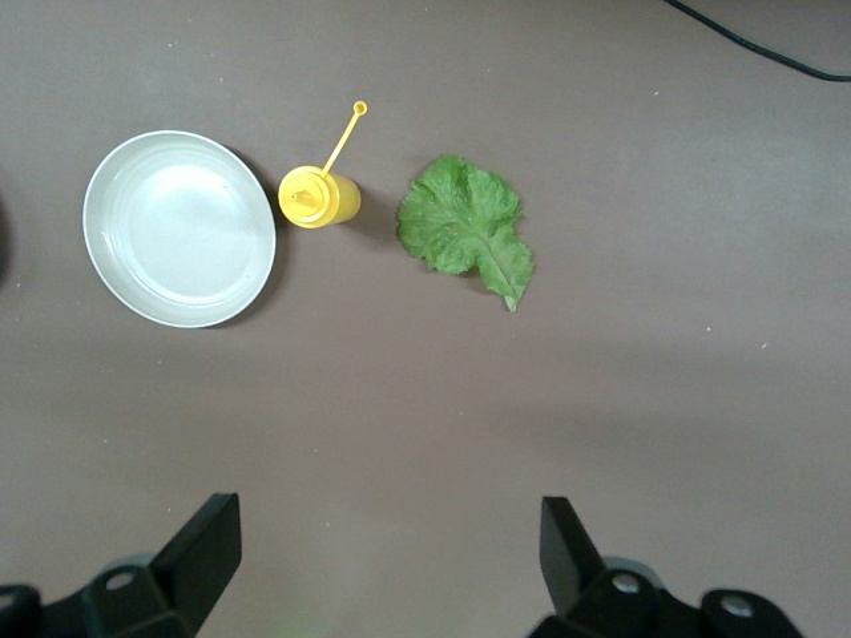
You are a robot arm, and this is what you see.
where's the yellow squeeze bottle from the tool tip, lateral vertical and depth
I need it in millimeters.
left: 71 millimetres; up: 125 millimetres; forward: 238 millimetres

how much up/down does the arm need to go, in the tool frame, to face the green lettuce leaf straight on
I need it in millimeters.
up: 127 millimetres

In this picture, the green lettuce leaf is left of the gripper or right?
right

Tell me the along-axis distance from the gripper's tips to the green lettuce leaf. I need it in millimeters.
370 millimetres

